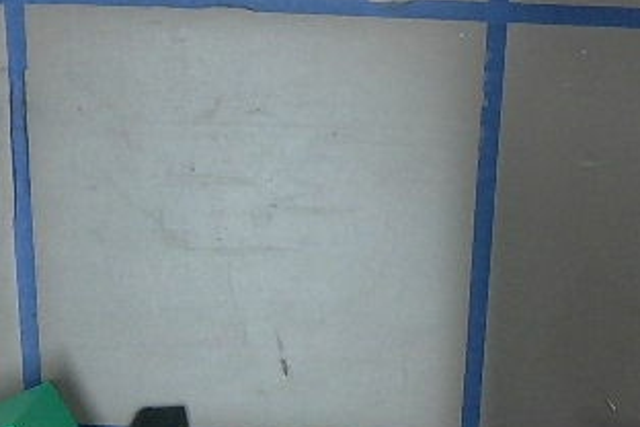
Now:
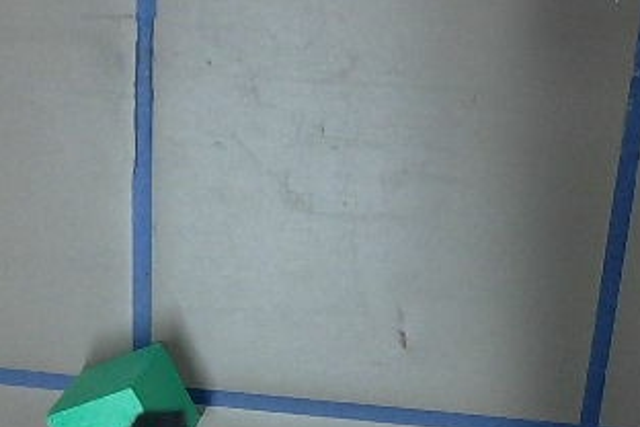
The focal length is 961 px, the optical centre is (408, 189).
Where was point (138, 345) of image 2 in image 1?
[29, 385]
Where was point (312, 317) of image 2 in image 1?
[196, 350]
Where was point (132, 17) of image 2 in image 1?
[4, 70]
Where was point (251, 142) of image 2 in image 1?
[125, 184]
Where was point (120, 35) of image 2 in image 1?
out of view
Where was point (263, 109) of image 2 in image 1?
[135, 152]
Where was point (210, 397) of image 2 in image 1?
out of view
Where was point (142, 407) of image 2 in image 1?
out of view
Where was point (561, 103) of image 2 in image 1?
[417, 134]
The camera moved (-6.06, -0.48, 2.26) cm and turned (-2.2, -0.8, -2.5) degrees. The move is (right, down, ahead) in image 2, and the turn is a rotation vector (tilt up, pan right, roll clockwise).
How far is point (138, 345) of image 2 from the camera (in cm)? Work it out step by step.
In image 1: (29, 385)
Lens distortion: small
Corrected for the turn = (29, 385) rotated by (2.2, 0.8, 2.5) degrees = (40, 330)
Shift in x = 40 - 138 = -98 px
Pixels from centre = 40 - 408 = -368 px
Depth = (focal length * move right - pixels from centre * move ahead) / shift = (961 * (-6.06) - (-368) * 2.26) / (-98) = (-5823.66 - (-831.68)) / (-98) = -4991.98 / (-98) = 50.9 cm
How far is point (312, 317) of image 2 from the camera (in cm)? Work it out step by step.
In image 1: (196, 350)
Lens distortion: small
Corrected for the turn = (196, 350) rotated by (2.2, 0.8, 2.5) degrees = (205, 303)
Shift in x = 205 - 312 = -107 px
Pixels from centre = 205 - 408 = -203 px
Depth = (focal length * move right - pixels from centre * move ahead) / shift = (961 * (-6.06) - (-203) * 2.26) / (-107) = (-5823.66 - (-458.78)) / (-107) = -5364.88 / (-107) = 50.1 cm
